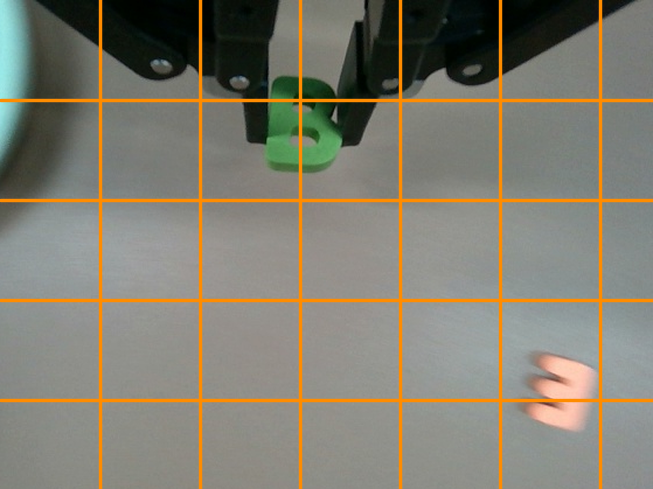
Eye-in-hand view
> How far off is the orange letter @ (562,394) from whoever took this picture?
21.0 cm
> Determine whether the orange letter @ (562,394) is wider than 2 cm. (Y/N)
Y
